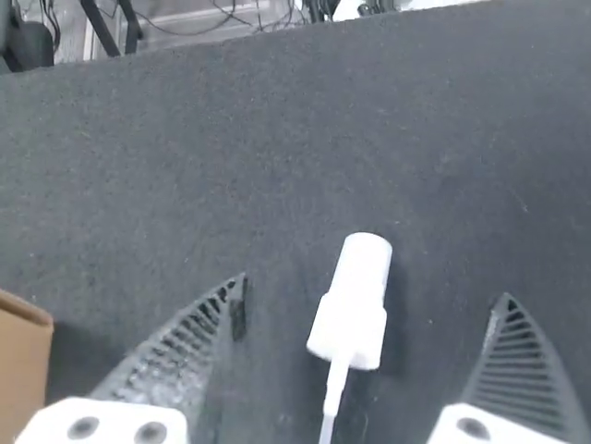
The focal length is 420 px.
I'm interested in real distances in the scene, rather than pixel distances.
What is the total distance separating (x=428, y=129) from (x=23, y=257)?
16.7 cm

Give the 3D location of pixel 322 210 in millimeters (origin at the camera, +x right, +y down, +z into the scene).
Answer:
(12, -3, 160)

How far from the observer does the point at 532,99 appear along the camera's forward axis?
172mm

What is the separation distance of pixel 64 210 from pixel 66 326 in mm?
46

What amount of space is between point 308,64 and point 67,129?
109 mm

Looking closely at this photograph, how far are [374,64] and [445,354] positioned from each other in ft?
0.401

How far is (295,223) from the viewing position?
15.9 centimetres

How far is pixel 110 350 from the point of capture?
14.6 centimetres

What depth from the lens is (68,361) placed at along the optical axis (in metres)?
0.146

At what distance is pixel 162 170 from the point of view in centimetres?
17.0

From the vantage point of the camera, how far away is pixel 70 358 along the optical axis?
146 mm

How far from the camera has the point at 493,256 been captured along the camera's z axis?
14.9 cm

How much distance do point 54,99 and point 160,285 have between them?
105mm

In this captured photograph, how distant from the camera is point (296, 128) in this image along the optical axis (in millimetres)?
174

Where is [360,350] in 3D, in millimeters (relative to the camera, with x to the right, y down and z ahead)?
(22, 40, 129)

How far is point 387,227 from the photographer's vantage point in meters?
0.156

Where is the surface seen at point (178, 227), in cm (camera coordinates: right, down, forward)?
(-4.3, 0.3, 16.1)

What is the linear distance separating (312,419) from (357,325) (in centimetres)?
3.5
